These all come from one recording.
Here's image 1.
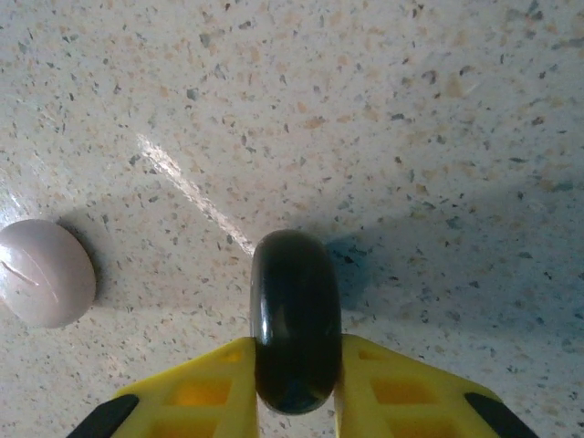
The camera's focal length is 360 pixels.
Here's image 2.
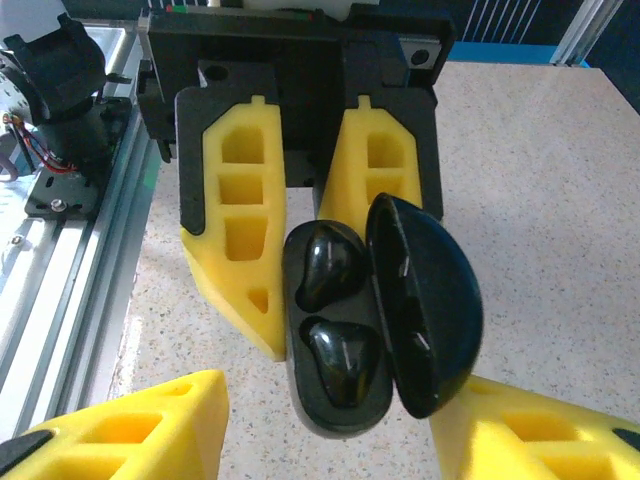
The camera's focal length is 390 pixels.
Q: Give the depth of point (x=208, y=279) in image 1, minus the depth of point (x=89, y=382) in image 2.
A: -18 cm.
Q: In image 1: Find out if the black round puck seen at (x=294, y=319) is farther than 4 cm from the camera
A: Yep.
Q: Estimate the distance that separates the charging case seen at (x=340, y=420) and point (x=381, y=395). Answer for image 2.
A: 1 cm.
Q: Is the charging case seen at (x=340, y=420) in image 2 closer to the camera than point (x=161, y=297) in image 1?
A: Yep.
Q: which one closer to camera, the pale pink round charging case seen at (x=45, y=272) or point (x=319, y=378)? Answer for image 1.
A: Point (x=319, y=378).
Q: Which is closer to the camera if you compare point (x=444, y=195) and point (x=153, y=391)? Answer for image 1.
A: Point (x=153, y=391).
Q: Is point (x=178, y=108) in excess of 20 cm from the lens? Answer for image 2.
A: Nope.
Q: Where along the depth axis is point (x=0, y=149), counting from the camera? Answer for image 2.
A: 44 cm.
